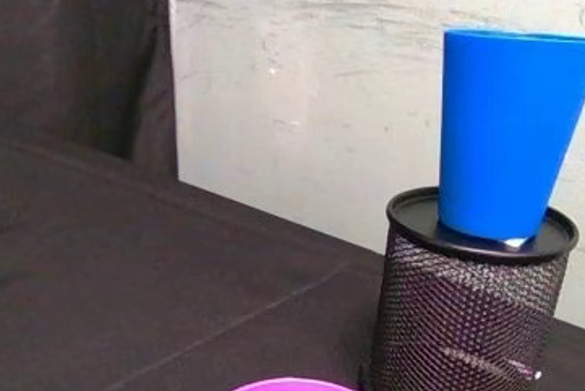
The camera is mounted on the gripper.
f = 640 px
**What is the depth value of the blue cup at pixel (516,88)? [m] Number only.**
0.24

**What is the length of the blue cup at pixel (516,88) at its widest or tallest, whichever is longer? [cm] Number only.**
8

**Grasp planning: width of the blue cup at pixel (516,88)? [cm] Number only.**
5

